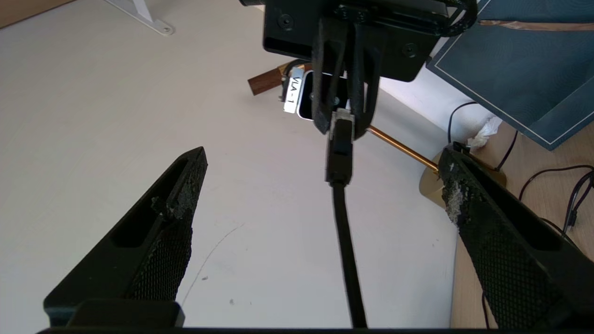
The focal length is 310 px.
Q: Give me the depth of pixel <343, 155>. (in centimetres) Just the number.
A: 12.4
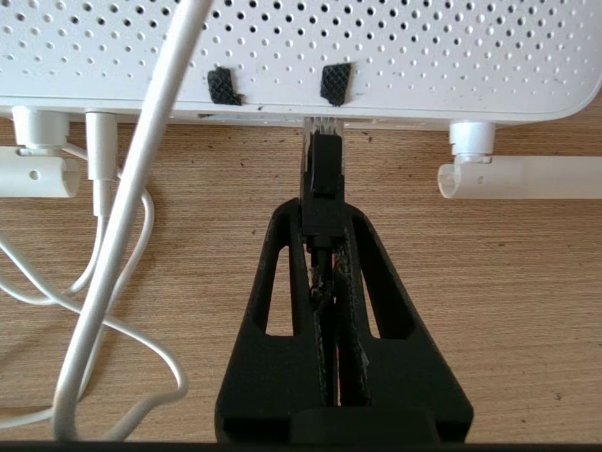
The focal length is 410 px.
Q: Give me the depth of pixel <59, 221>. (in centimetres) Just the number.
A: 13.8
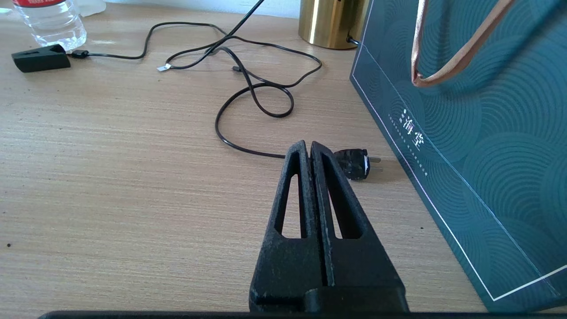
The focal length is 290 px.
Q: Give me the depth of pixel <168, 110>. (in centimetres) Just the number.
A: 35.5
